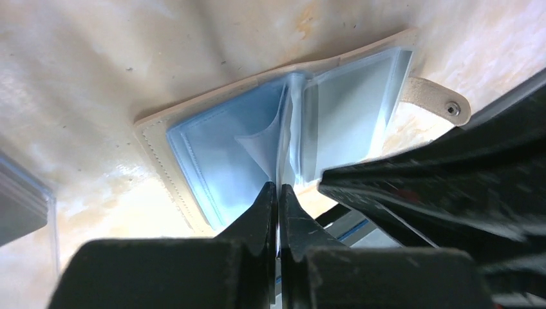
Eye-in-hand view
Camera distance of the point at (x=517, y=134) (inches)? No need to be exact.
4 in
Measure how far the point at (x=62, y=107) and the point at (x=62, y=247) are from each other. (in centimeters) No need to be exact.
9 cm
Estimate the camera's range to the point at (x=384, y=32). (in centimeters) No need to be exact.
15 cm
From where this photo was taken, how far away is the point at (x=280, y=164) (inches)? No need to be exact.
6 in
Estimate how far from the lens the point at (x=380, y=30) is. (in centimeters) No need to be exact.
15 cm
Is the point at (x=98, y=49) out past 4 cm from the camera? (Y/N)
Y
